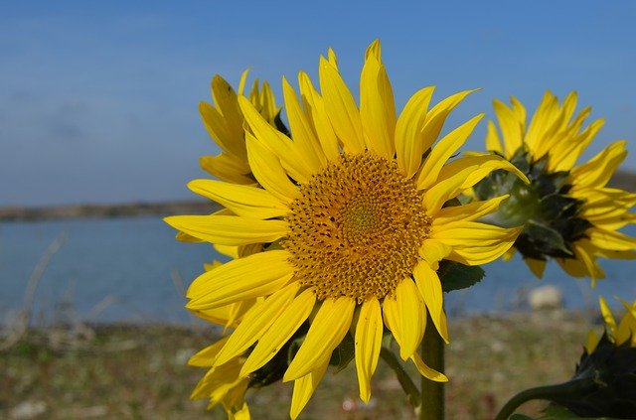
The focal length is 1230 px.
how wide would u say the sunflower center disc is 6.6 cm
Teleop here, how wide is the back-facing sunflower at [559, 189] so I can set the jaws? 12.7 cm
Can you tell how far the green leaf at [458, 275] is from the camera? 57.0 cm
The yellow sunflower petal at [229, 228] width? 1.4 cm
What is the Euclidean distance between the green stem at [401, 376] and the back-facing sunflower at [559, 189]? 20.1 cm
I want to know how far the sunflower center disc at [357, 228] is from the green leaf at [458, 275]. 6.1 cm
